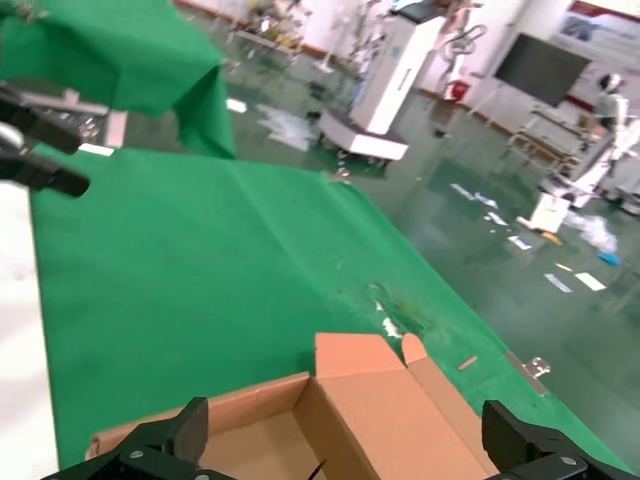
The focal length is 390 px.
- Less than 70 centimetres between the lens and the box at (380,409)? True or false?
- true
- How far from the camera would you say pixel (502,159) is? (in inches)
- ~214.1 inches
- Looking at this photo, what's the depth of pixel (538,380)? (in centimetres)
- ~57.9 centimetres
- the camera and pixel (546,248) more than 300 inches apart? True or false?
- false
